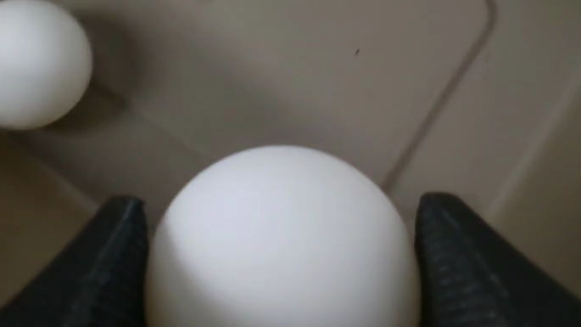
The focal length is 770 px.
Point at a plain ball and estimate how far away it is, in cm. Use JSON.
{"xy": [284, 267], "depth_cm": 9.6}
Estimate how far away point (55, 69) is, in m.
0.217
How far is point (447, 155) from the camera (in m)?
0.243
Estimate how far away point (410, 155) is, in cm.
24.4
